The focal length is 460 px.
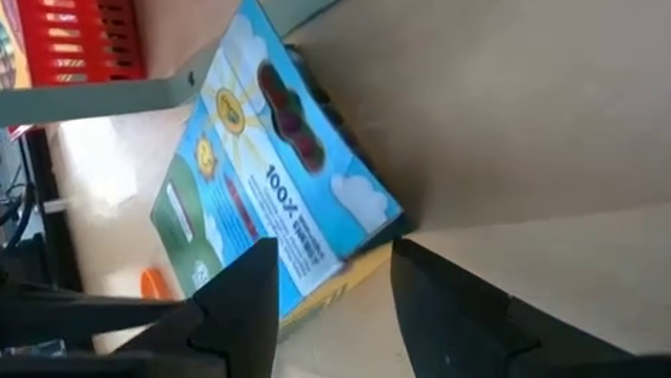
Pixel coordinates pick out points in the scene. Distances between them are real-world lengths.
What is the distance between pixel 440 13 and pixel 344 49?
31 millimetres

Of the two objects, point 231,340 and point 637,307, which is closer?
point 231,340

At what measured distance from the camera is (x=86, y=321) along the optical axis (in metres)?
0.154

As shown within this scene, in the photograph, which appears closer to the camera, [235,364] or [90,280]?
[235,364]

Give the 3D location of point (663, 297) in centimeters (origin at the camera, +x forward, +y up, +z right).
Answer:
(8.3, -1.8, 5.5)

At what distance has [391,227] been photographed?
124mm

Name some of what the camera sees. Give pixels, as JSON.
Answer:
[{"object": "red basket", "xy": [77, 4]}]

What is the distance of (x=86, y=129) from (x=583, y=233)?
34.1cm

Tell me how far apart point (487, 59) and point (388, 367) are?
88 millimetres

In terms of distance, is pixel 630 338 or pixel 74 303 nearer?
pixel 630 338

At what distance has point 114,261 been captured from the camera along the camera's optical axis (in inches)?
13.06

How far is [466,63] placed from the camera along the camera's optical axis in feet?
0.334

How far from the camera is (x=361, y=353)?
14.3 cm

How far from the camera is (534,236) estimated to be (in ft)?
0.319

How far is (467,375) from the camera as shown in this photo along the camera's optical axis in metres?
0.073

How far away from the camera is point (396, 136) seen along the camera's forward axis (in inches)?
4.69

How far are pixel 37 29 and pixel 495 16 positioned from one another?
0.229m

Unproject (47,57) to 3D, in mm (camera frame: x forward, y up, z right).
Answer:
(225, 68, -149)
